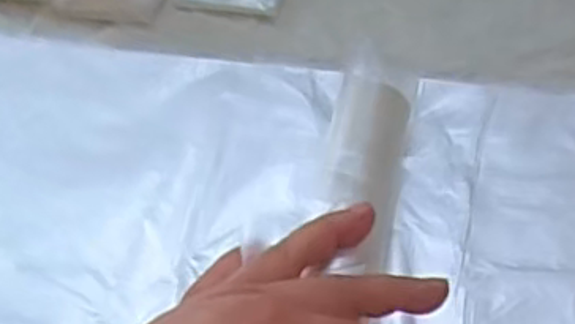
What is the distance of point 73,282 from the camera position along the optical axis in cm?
43.9

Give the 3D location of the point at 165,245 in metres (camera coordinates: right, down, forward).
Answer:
(-0.062, 0.042, 0.451)

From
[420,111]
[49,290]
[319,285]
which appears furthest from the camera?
[420,111]

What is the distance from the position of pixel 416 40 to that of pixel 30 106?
22.5cm

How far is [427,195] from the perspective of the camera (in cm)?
47.0

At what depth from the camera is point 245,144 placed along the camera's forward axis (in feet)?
1.598

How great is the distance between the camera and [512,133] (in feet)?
1.617

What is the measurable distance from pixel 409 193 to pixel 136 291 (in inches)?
5.81

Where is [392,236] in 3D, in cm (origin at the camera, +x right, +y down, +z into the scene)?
(5.2, 3.7, 45.7)

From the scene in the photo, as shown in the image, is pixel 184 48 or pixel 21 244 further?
pixel 184 48

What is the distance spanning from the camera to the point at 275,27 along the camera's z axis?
549 millimetres

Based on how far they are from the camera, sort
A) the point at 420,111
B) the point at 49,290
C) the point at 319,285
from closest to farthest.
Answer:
the point at 319,285 < the point at 49,290 < the point at 420,111

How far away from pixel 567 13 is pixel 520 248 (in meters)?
0.175

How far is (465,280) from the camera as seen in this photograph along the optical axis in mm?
439

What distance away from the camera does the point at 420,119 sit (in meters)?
0.497

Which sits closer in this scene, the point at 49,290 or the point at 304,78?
the point at 49,290

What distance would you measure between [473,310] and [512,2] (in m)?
0.215

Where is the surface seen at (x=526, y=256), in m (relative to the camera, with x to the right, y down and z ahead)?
(0.116, 0.046, 0.448)

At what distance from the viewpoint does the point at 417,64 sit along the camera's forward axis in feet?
1.717

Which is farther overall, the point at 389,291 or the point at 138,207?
the point at 138,207

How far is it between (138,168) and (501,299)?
7.71 inches

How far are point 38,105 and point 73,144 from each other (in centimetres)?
3.7

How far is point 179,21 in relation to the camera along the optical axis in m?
0.557
